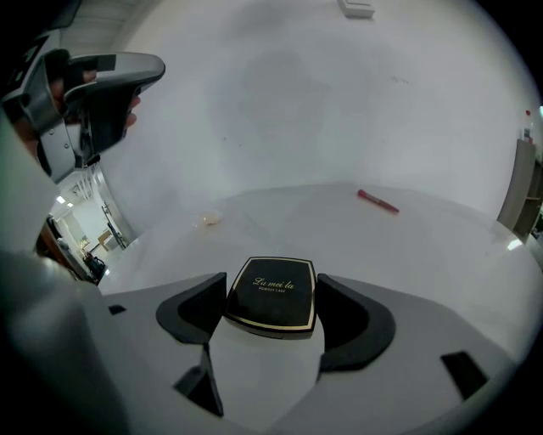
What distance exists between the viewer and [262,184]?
463mm

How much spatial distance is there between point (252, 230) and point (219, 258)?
0.091 meters

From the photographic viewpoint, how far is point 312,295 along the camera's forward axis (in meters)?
0.092

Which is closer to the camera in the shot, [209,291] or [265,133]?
[209,291]

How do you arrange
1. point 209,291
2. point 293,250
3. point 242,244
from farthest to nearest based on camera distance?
point 242,244 > point 293,250 > point 209,291

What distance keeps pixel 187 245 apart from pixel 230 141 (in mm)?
360

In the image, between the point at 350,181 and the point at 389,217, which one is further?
the point at 350,181

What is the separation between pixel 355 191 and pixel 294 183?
0.195m

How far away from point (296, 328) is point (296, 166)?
0.402 meters

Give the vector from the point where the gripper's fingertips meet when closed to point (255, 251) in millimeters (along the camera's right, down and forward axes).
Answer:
(-23, 16, 118)

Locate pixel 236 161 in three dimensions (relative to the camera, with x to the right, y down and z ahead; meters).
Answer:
(-0.132, -0.190, 0.442)

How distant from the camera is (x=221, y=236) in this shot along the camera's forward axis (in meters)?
0.286

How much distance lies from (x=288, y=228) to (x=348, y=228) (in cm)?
11.8

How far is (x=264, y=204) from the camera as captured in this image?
37.3cm

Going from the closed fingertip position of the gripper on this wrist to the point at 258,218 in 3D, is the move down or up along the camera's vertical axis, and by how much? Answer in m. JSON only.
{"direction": "up", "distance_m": 0.041}

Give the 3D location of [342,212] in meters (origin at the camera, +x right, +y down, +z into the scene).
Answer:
(0.156, -0.002, 0.267)

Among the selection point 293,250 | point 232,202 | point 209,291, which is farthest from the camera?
point 232,202

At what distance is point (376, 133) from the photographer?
270 millimetres

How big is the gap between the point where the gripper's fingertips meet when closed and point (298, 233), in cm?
14.8

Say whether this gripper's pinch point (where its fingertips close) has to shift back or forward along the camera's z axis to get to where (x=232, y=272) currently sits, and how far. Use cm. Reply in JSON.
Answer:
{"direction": "forward", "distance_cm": 8.9}

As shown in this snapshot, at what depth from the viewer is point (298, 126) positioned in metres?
0.328

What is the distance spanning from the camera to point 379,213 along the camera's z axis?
23.9cm

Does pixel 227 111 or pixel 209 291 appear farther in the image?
pixel 227 111

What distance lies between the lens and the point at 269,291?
0.312 feet

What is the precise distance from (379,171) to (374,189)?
60 mm

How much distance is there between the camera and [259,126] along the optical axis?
355mm

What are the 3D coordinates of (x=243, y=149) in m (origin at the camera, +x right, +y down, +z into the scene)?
(-0.101, -0.220, 0.411)
